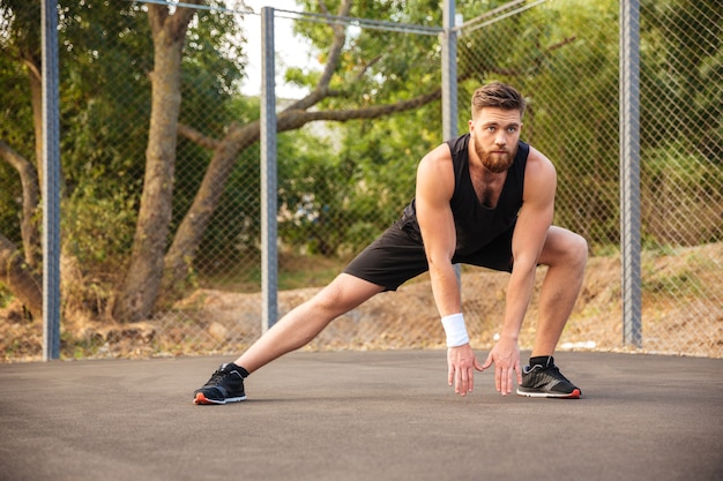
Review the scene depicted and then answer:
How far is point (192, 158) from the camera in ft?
28.2

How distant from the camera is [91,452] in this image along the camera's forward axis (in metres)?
2.44

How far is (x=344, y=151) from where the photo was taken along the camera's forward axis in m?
10.6

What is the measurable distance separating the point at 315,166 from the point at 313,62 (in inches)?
55.1

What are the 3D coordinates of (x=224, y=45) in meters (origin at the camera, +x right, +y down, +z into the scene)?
(-1.27, -1.82, 8.27)

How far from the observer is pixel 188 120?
839cm

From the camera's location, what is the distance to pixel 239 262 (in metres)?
8.64

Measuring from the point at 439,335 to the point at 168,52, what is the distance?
355 cm

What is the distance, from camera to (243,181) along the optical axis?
8.63 meters

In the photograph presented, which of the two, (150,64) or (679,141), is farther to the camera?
(150,64)

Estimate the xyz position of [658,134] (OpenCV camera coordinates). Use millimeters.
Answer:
(2207, -788, 6590)

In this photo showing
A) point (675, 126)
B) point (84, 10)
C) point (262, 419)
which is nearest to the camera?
point (262, 419)

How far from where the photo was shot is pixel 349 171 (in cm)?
1028

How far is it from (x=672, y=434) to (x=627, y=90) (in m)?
3.54

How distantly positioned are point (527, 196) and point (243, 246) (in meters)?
5.66

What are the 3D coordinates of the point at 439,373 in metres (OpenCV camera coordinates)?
(0.40, 0.68, 4.54)

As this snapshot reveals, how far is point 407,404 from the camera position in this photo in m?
3.33

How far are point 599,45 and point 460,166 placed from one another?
4.64 meters

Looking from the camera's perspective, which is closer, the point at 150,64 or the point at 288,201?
the point at 150,64

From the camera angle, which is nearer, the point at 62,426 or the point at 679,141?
the point at 62,426

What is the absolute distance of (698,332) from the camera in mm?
6125

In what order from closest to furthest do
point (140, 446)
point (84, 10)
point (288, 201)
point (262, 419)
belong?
1. point (140, 446)
2. point (262, 419)
3. point (84, 10)
4. point (288, 201)

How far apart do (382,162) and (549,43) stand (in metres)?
3.14
